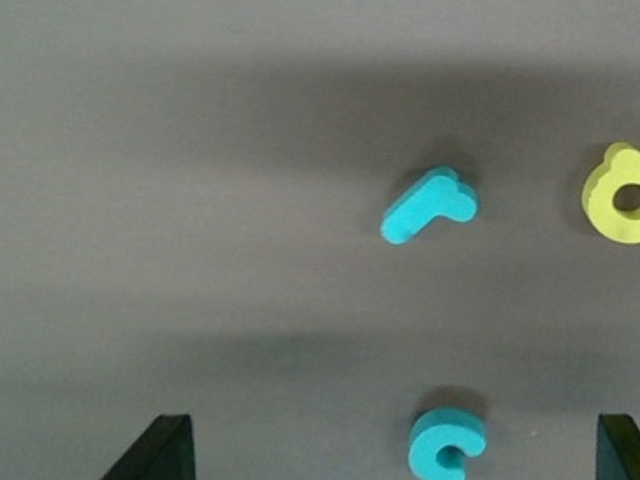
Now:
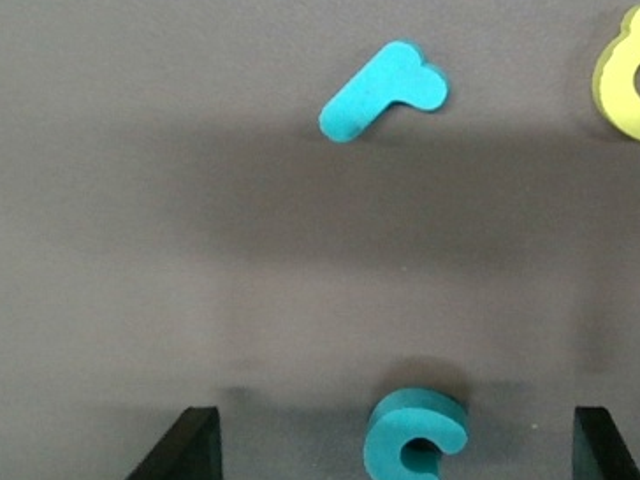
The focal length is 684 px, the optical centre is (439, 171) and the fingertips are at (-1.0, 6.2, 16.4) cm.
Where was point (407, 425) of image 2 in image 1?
[441, 437]
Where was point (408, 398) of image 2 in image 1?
[441, 416]
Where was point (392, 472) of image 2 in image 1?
[429, 469]
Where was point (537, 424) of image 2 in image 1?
[536, 431]
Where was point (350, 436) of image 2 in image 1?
[396, 442]
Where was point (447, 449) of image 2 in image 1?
[470, 453]
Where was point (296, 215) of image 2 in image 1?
[361, 292]
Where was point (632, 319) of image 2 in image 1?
[609, 358]
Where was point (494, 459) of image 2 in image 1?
[505, 457]
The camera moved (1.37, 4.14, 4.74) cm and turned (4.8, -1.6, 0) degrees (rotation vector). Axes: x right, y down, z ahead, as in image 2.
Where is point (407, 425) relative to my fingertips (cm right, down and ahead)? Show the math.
Same point in image 1: (441, 437)
Lens distortion: small
Without the rotation = (441, 437) rotated by (-4.8, 1.6, 0) degrees = (461, 506)
Disparity in y = 506 − 425 = 81 px
Pixels from centre = 506 − 171 = 335 px
Depth = (focal length × move down − pixels from centre × move ahead) ÷ disparity = (684 × 4.14 − 335 × 4.74) ÷ 81 = (2831.76 − 1587.9) ÷ 81 = 1243.86 ÷ 81 = 15.4 cm
Right of the camera = (x − centre x) × depth ÷ focal length = (407 − 439) × 15.4 ÷ 684 = -0.7 cm
Down from the camera = (y − centre y) × depth ÷ focal length = (425 − 171) × 15.4 ÷ 684 = 5.7 cm
From the fingertips = (right, down, depth) − fingertips = (-0.7, 5.7, 15.4) − (-1.0, 6.2, 16.4) = (0.3, -0.5, -1.0) cm
Is that point where the fingertips would close? yes
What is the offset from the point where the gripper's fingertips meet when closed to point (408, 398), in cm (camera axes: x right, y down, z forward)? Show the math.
Same point in image 1: (441, 416)
Lens distortion: small
Without the rotation = (441, 416) rotated by (-4.8, 1.6, 0) degrees = (461, 483)
Disparity in y = 483 − 398 = 85 px
Pixels from centre = 483 − 171 = 312 px
Depth = (focal length × move down − pixels from centre × move ahead) ÷ disparity = (684 × 4.14 − 312 × 4.74) ÷ 85 = (2831.76 − 1478.88) ÷ 85 = 1352.88 ÷ 85 = 15.9 cm
Right of the camera = (x − centre x) × depth ÷ focal length = (408 − 439) × 15.9 ÷ 684 = -0.7 cm
Down from the camera = (y − centre y) × depth ÷ focal length = (398 − 171) × 15.9 ÷ 684 = 5.3 cm
From the fingertips = (right, down, depth) − fingertips = (-0.7, 5.3, 15.9) − (-1.0, 6.2, 16.4) = (0.3, -0.9, -0.5) cm
Is that point where the fingertips would close? yes
